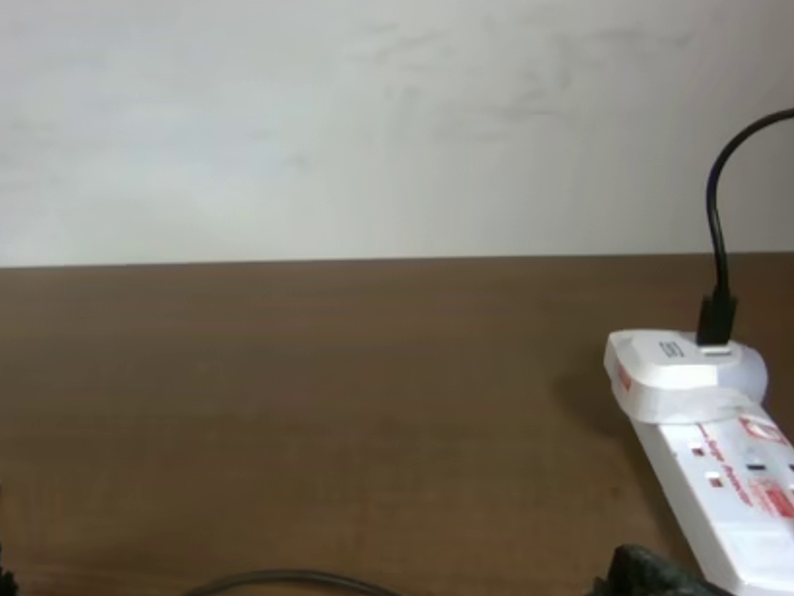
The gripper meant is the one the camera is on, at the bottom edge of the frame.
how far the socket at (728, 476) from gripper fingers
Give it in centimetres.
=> 29.3
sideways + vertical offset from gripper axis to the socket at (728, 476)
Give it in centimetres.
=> 20.3 right, 11.5 down
